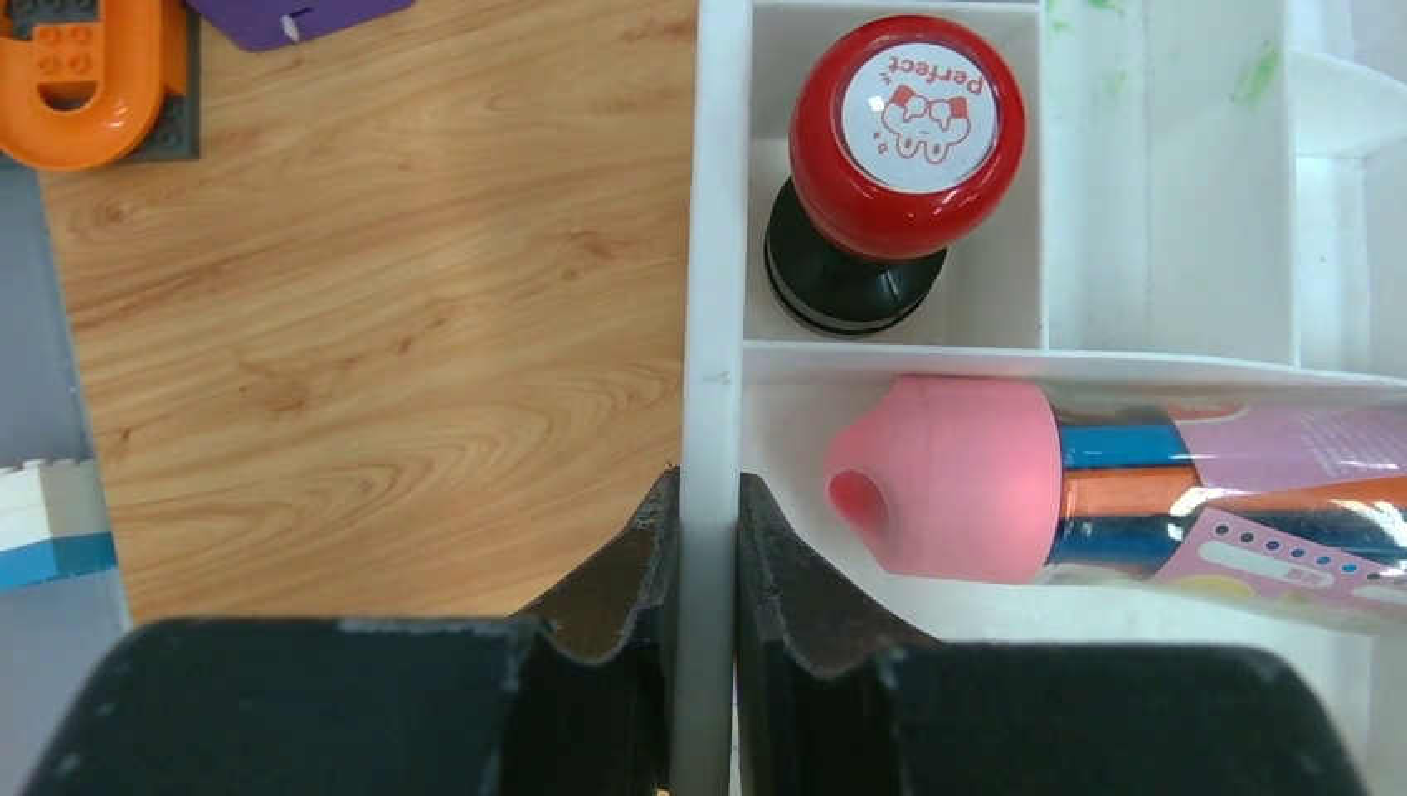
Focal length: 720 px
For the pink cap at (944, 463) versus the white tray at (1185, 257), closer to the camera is the pink cap.
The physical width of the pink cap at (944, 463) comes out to 44 mm.
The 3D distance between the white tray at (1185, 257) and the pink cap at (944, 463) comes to 85 mm.
